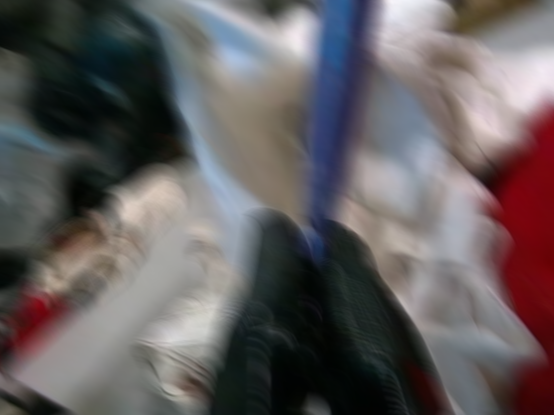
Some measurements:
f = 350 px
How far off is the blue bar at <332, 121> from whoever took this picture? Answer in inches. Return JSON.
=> {"answer_in": 2.4}
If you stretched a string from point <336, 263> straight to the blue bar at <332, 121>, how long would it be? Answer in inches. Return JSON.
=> {"answer_in": 1.2}
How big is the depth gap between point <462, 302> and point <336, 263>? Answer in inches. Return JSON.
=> {"answer_in": 6.3}
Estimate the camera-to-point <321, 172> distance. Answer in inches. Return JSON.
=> {"answer_in": 2.6}
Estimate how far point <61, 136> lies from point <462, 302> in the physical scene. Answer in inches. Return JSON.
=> {"answer_in": 10.9}
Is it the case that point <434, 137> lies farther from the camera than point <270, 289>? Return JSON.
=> {"answer": true}
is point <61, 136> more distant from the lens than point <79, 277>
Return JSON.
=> {"answer": false}
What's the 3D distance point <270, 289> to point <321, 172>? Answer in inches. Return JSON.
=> {"answer_in": 0.9}
